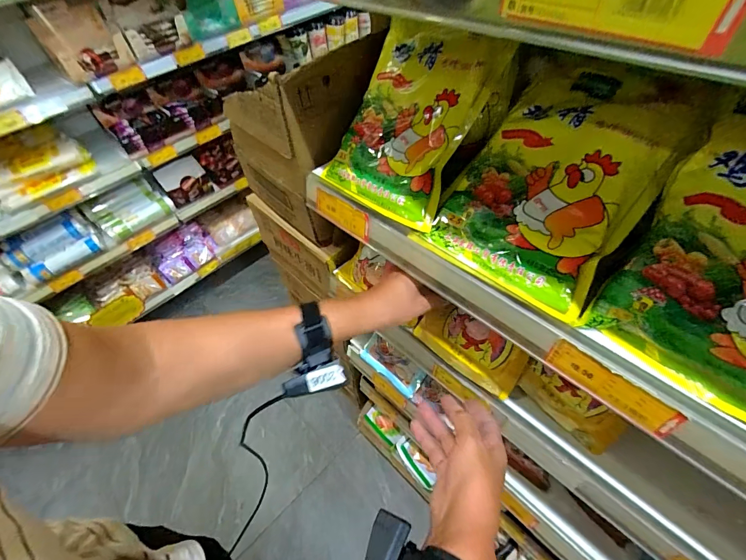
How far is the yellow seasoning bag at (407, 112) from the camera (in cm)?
41.2
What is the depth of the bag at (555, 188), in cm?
35.7
